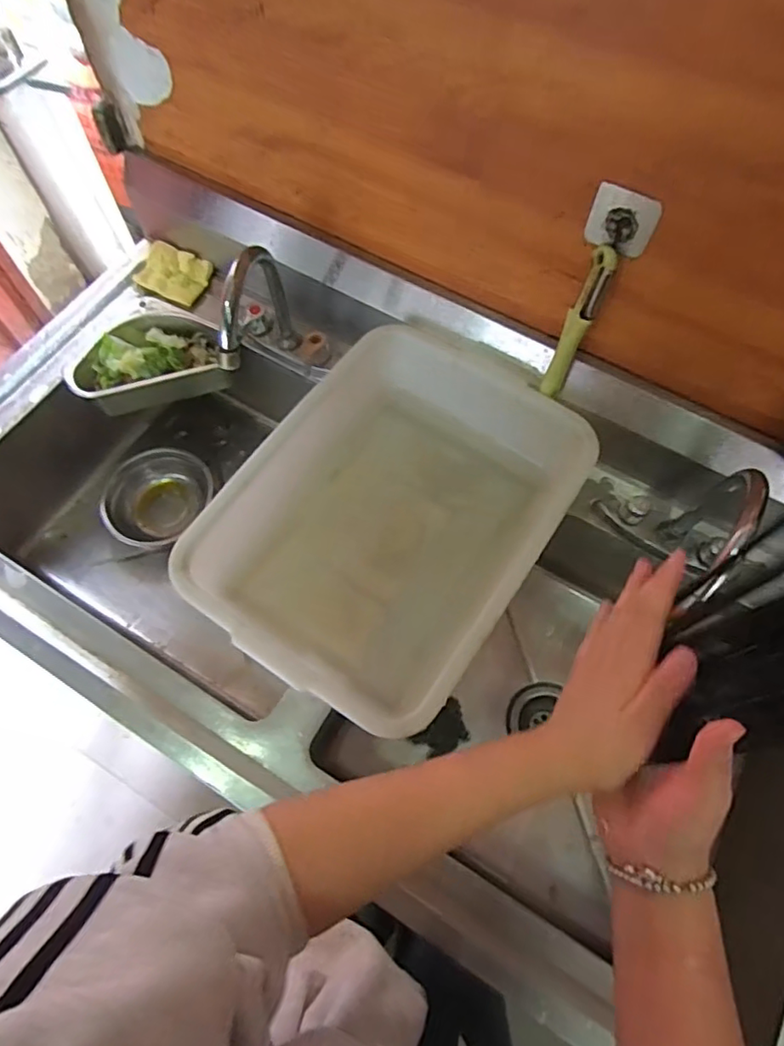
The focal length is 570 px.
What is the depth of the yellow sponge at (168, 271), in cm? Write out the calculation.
Edge pixels: (141, 263), (206, 290)
Real size: about 10.2 cm
Size in the image = sqrt((206 - 141)^2 + (290 - 263)^2) = 70 px
Distance = focal length * real size / size in the image = 570 * 10.2 / 70 = 83.1 cm
